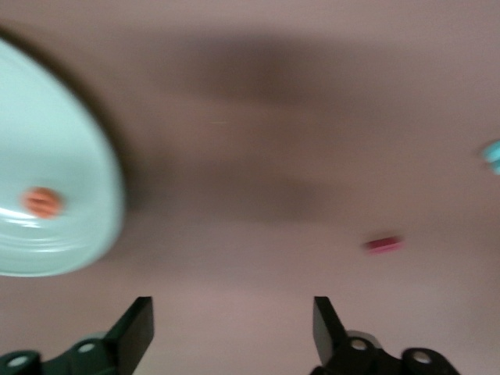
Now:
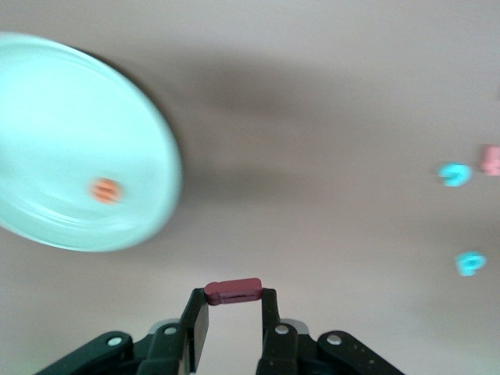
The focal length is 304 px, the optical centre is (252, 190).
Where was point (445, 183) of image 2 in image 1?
[494, 170]
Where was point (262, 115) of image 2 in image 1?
[222, 91]
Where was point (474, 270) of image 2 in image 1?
out of view
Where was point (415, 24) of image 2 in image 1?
out of view
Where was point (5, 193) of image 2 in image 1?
out of view
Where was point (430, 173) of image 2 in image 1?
[471, 157]
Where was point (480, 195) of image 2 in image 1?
out of view
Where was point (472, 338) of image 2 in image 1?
out of view
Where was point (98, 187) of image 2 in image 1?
[31, 200]
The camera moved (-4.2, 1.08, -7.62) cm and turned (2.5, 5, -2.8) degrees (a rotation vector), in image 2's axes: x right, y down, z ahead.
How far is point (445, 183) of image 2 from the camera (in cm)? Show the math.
Same point in image 1: (494, 170)
Lens distortion: small
With the camera's turn undone = (494, 170) rotated by (-2.5, -5, 2.8) degrees = (453, 195)
Disparity in y = 195 - 183 = 12 px
Pixels from centre = 195 - 190 = 5 px
Depth = (focal length * move down - pixels from centre * move ahead) / disparity = (304 * 1.08 - 5 * (-7.62)) / 12 = (328.32 - (-38.1)) / 12 = 366.42 / 12 = 30.5 cm
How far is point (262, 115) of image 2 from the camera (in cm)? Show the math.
Same point in image 1: (222, 91)
Lens distortion: small
With the camera's turn undone = (222, 91) rotated by (-2.5, -5, 2.8) degrees = (200, 102)
Disparity in x = 200 - 262 = -62 px
Pixels from centre = 200 - 252 = -52 px
Depth = (focal length * move right - pixels from centre * move ahead) / disparity = (304 * (-4.2) - (-52) * (-7.62)) / (-62) = (-1276.8 - 396.24) / (-62) = -1673.04 / (-62) = 27.0 cm
